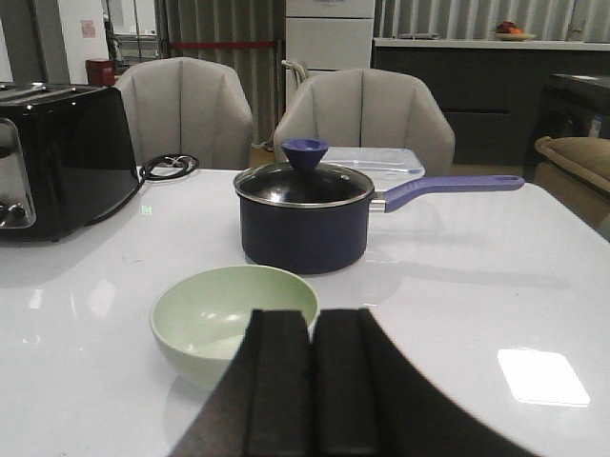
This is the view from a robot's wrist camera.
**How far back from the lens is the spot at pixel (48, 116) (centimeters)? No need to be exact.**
57 centimeters or so.

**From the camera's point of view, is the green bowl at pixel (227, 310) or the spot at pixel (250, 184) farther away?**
The spot at pixel (250, 184) is further away.

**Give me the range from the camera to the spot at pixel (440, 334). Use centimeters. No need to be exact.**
It's 45 centimeters away.

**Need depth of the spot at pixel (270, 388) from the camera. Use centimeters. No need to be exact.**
8 centimeters, roughly.

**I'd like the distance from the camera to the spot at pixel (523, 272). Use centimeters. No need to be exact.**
It's roughly 57 centimeters from the lens.

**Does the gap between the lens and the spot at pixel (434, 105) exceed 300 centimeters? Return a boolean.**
False

